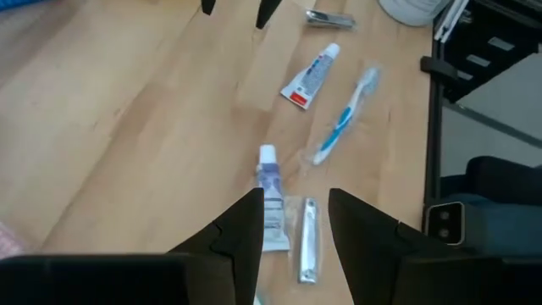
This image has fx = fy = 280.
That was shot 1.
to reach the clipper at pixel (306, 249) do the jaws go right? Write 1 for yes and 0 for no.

1

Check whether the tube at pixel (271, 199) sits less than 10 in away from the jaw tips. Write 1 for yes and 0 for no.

1

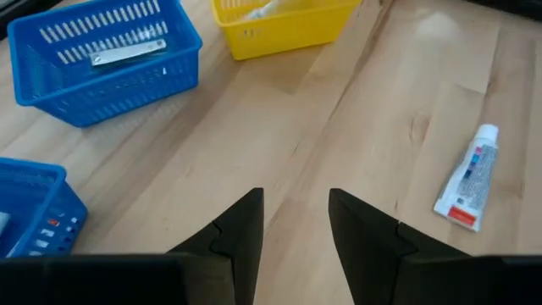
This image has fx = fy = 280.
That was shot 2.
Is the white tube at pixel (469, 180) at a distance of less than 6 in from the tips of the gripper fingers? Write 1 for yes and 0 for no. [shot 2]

0

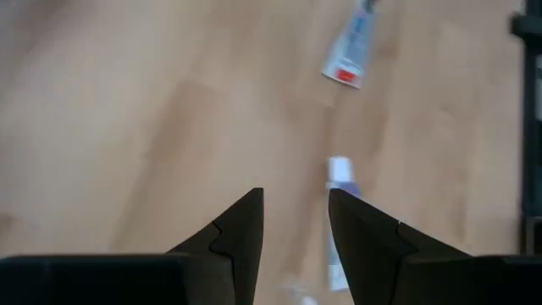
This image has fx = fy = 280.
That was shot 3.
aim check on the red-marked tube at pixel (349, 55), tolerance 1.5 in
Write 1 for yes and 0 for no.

0

